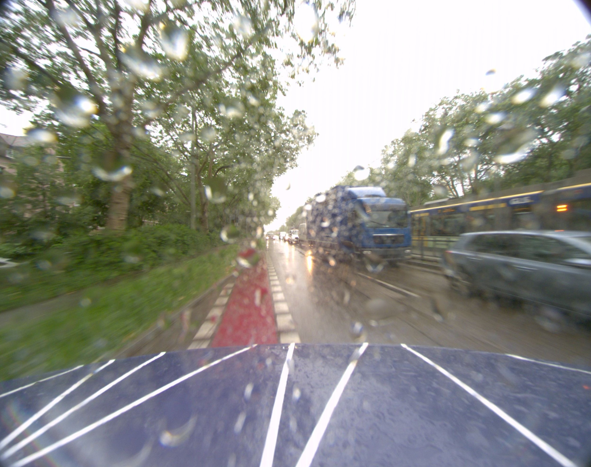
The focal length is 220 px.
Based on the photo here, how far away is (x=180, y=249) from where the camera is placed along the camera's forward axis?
1289 centimetres

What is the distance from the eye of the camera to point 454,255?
17.1ft

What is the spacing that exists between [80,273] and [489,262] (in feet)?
35.3

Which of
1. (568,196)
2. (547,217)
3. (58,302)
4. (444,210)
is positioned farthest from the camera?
(444,210)

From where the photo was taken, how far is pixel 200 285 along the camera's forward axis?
20.0 ft

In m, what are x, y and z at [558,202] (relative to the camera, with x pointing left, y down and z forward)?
(-9.04, -1.05, 7.55)

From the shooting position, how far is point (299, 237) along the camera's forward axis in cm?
2552

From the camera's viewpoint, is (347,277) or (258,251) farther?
(258,251)

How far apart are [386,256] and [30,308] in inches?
401

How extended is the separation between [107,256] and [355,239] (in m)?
8.99

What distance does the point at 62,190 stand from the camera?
1777 centimetres

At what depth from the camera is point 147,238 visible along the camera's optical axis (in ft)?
31.2

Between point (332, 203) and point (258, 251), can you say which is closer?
point (332, 203)

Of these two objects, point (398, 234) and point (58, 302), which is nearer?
point (58, 302)

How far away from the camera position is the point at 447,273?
5.14 m

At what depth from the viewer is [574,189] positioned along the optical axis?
289 inches

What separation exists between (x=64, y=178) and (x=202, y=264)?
15.0 m

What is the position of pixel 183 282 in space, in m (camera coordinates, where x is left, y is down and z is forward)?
(2.99, 1.30, 5.70)

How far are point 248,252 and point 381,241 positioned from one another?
11538 millimetres

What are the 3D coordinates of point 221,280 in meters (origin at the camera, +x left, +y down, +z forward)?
(2.47, 1.58, 7.18)

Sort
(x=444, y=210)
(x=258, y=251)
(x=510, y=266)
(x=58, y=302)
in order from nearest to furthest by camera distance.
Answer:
(x=510, y=266)
(x=58, y=302)
(x=444, y=210)
(x=258, y=251)

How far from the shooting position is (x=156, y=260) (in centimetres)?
994

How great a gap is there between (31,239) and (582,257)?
1174 inches
